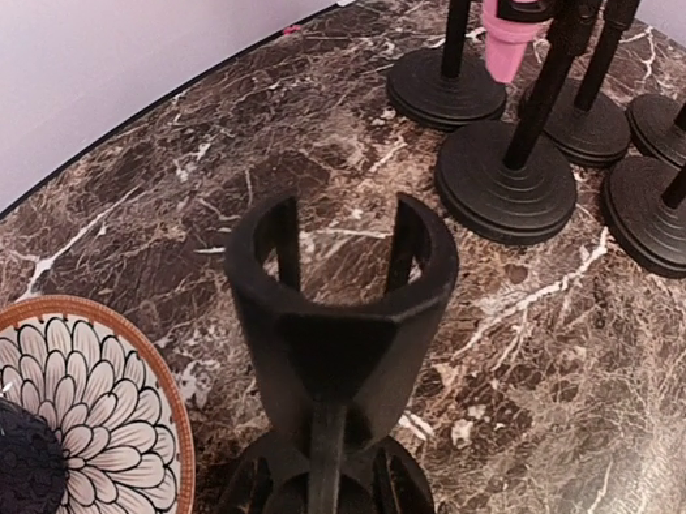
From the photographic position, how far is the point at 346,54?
1.354 feet

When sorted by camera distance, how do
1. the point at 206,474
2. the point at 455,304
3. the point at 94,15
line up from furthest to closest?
the point at 94,15
the point at 455,304
the point at 206,474

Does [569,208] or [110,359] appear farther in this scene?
[569,208]

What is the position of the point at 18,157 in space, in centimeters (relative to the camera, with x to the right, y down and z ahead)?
(-29.4, -8.9, 32.5)

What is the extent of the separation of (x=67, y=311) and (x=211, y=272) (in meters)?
0.100

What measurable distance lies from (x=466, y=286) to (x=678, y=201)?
189mm

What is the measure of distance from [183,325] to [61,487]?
129 millimetres

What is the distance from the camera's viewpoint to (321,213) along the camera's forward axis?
312 millimetres

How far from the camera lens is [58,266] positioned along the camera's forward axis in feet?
0.959

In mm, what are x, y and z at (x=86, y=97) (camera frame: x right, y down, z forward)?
(-234, -146, 346)

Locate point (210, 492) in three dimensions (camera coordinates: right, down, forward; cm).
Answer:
(-7.1, 13.1, 21.7)

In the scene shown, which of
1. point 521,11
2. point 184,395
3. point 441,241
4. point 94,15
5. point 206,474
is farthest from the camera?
point 94,15

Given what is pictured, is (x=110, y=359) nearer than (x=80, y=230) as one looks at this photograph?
Yes

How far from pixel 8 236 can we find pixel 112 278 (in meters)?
0.129

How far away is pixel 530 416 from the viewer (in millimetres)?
235

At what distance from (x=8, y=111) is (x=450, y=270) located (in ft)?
1.291

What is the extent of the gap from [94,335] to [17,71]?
0.237 metres

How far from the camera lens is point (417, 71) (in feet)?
1.218

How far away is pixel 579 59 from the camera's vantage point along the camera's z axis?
41.6 centimetres

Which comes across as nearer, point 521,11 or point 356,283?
point 521,11

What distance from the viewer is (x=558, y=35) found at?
20.1cm

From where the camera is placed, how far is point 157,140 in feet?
1.171

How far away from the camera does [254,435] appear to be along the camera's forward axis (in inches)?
9.22
